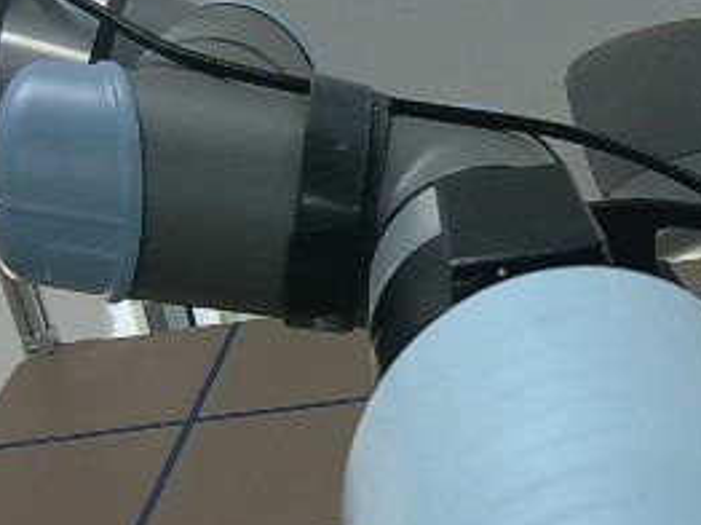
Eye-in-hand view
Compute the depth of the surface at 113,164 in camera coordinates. about 391mm
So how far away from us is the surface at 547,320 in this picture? about 174mm
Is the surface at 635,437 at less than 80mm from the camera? nope
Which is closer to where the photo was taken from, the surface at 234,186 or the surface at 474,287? the surface at 474,287
